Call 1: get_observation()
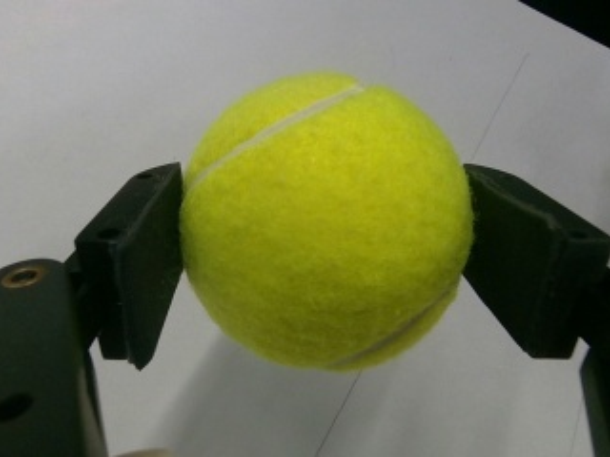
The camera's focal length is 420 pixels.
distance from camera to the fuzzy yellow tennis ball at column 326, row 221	0.08 m.
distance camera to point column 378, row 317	0.08 m.
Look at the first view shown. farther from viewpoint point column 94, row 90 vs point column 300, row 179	Point column 94, row 90.
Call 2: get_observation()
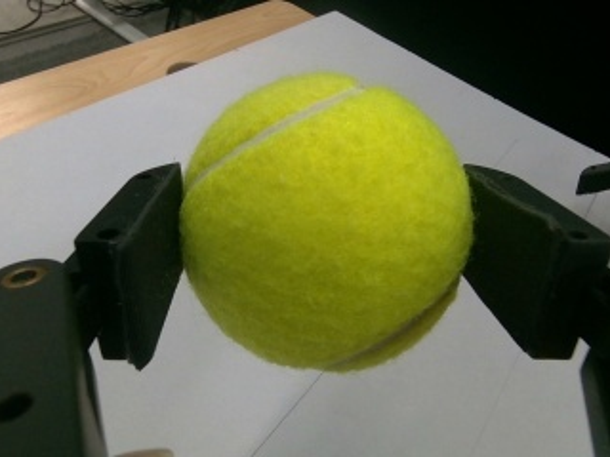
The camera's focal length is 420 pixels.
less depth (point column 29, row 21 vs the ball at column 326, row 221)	The ball at column 326, row 221.
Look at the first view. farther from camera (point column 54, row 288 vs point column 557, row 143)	Point column 557, row 143.
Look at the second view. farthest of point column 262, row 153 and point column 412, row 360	Point column 412, row 360.
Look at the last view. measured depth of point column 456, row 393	0.26 m.
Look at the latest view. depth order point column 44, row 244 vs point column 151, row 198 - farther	Point column 44, row 244.
